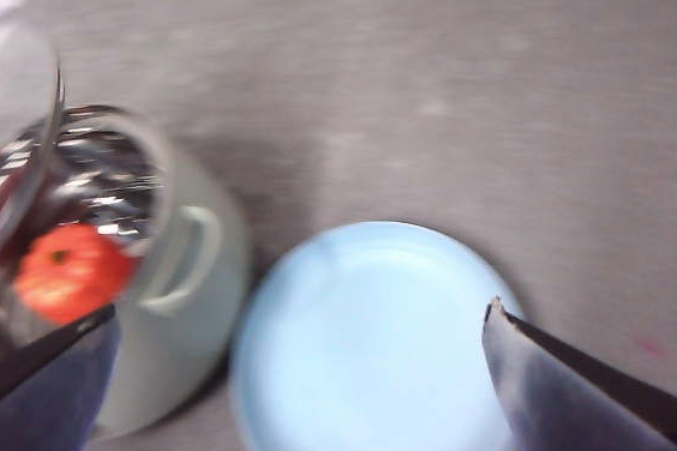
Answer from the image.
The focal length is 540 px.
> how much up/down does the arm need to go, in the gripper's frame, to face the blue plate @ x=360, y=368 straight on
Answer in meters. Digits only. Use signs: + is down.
0.167
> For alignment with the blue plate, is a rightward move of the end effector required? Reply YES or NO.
YES
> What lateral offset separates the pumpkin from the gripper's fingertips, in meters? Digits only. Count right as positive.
-0.165
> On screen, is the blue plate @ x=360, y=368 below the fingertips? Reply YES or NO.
YES
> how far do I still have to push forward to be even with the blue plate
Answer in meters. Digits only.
0.200
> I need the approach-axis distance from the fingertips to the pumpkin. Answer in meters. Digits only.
0.238
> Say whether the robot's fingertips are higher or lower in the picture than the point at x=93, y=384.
higher
